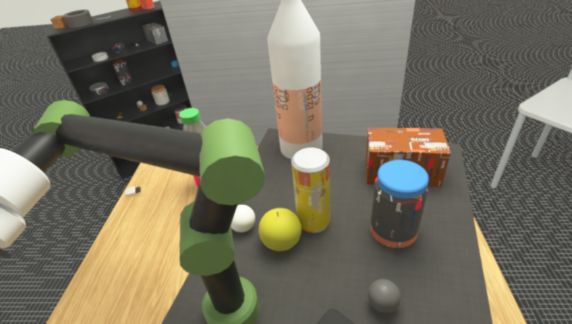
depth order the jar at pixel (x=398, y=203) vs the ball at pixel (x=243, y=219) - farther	The ball.
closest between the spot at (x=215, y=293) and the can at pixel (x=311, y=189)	The spot at (x=215, y=293).
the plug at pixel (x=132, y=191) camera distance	25.4 in.
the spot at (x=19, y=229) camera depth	14.9 in.
